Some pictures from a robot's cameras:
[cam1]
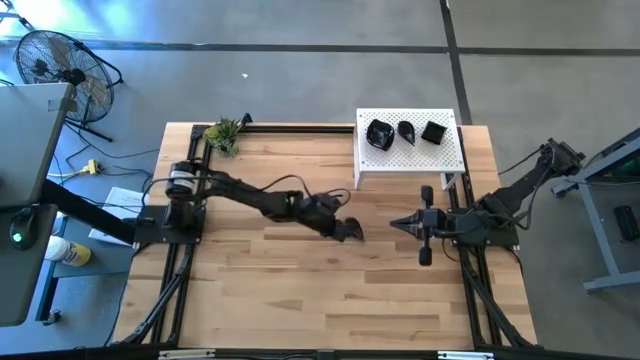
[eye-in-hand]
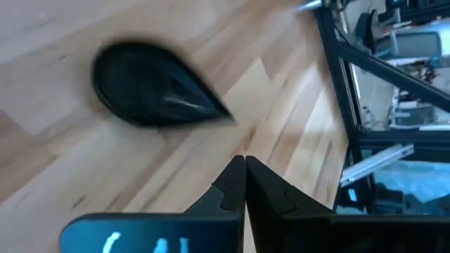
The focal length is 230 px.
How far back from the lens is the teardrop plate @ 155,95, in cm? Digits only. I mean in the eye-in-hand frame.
13.9

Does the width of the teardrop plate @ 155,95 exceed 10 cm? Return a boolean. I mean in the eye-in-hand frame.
False

